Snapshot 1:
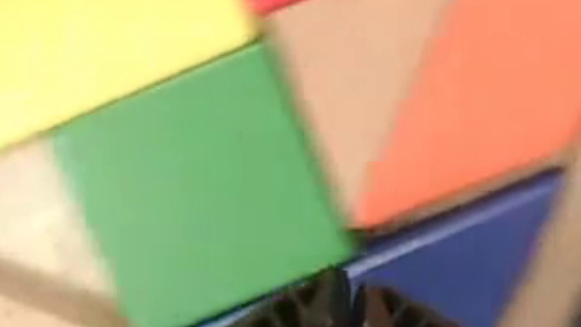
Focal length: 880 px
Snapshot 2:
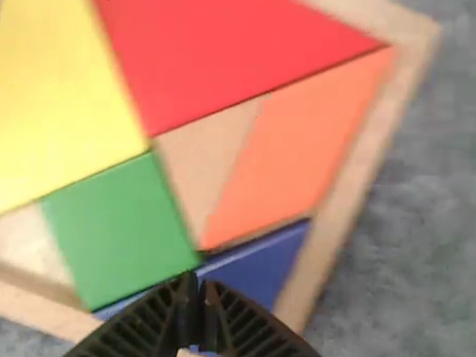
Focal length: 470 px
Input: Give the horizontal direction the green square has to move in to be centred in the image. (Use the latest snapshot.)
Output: right
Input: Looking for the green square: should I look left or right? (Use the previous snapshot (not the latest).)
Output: left
